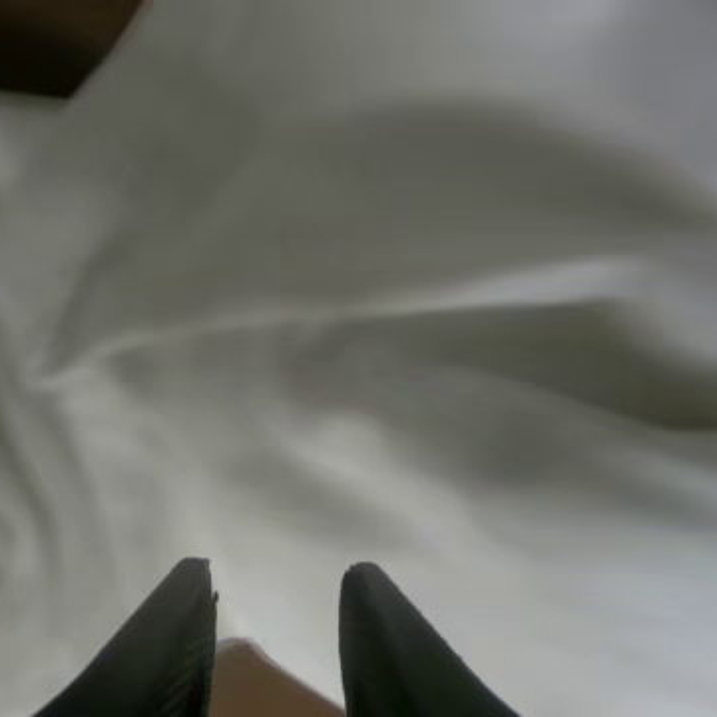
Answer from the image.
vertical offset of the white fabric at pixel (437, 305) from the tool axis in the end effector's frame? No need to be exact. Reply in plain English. Move the gripper 23 mm up.
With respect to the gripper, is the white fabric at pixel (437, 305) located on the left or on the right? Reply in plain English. Right, as far as I can tell.
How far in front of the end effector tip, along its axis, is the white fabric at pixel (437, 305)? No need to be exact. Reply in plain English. Close to 60 mm.
